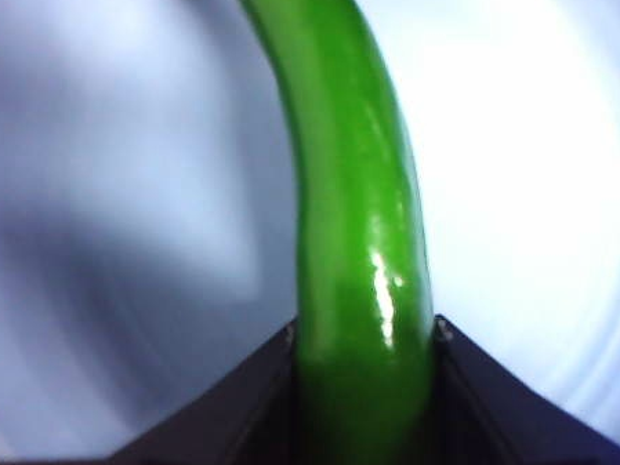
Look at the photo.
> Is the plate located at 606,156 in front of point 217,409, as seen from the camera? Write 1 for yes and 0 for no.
0
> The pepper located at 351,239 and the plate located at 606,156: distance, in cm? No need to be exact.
14 cm
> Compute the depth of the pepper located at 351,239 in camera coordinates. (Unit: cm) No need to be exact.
12 cm
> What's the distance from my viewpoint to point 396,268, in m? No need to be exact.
0.12 m
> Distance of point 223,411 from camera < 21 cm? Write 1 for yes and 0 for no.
1
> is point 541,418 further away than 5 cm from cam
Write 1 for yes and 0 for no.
1
